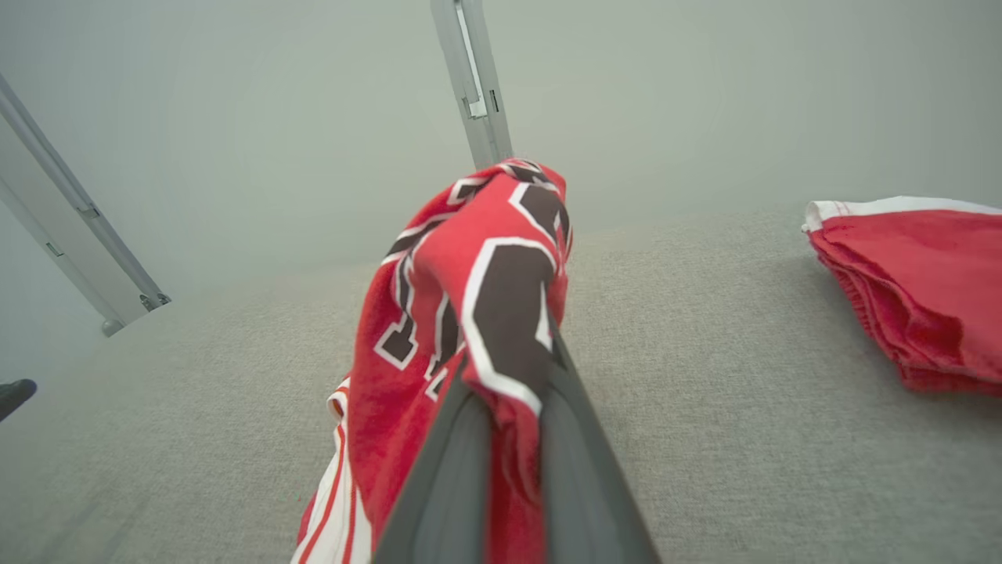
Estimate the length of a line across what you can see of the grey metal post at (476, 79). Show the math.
Actual size ≈ 6.9 cm
Endpoints: (453, 85), (496, 74)
Size in pixels = √((496 − 453)² + (85 − 74)²) = 44 px
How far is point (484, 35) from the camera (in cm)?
55.9
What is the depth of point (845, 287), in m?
0.23
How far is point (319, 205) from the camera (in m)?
0.75
